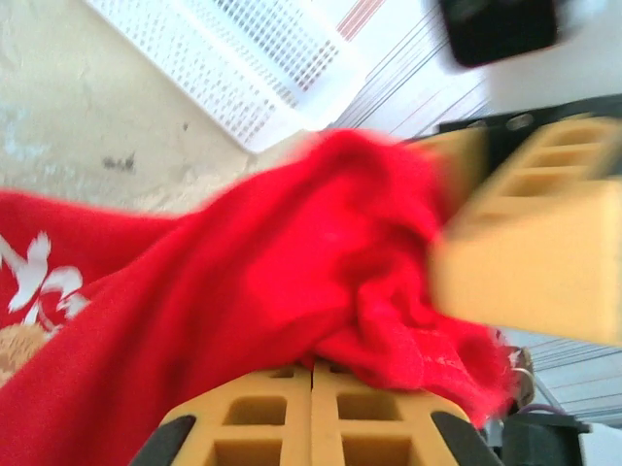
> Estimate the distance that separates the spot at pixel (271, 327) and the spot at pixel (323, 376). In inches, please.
0.6 inches
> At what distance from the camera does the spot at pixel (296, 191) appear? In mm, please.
94 millimetres
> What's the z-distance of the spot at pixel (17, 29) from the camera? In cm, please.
35.5 centimetres
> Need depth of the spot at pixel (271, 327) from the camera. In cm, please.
8.0 centimetres
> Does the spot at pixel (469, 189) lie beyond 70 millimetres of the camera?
yes
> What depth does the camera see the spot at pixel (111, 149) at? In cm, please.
35.7 centimetres
